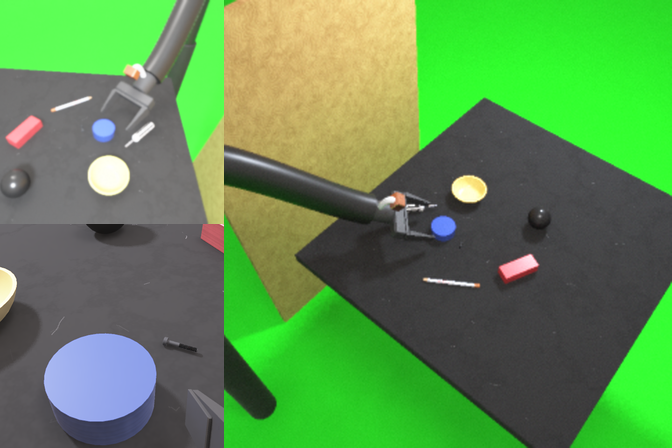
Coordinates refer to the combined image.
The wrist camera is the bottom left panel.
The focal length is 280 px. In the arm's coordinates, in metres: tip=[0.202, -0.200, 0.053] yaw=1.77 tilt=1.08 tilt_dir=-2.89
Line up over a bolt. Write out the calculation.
Bolt: at (178, 345)
Spot straight below the gripper: (86, 443)
Gap right in the picture ~ 0.058 m
Gap up in the picture ~ 0.063 m
Picture right, in the arm's axes = (cos(yaw), sin(yaw)) = (cos(1.77), sin(1.77)) = (-0.198, 0.980)
Picture up, in the arm's axes = (-sin(yaw), cos(yaw)) = (-0.980, -0.198)
Move = gap right * picture right + gap up * picture up = 0.058 * (-0.198, 0.980) + 0.063 * (-0.980, -0.198) = (-0.073, 0.044) m
New position = tip + move = (0.202, -0.200) + (-0.073, 0.044) = (0.129, -0.156) m
Length of the move = sqrt((-0.073)**2 + 0.044**2) = 0.085 m
Lined up before moving (within 0.02 m)? 0.085 >= 0.02, so no
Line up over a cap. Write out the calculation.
Cap: at (102, 388)
Spot straight below the gripper: (86, 443)
Gap right in the picture ~ 0.009 m
Gap up in the picture ~ 0.016 m
Picture right, in the arm's axes = (cos(yaw), sin(yaw)) = (cos(1.77), sin(1.77)) = (-0.198, 0.980)
Picture up, in the arm's axes = (-sin(yaw), cos(yaw)) = (-0.980, -0.198)
Move = gap right * picture right + gap up * picture up = 0.009 * (-0.198, 0.980) + 0.016 * (-0.980, -0.198) = (-0.017, 0.006) m
New position = tip + move = (0.202, -0.200) + (-0.017, 0.006) = (0.185, -0.194) m
Length of the move = sqrt((-0.017)**2 + 0.006**2) = 0.018 m
Lined up before moving (within 0.02 m)? 0.018 < 0.02, so yes
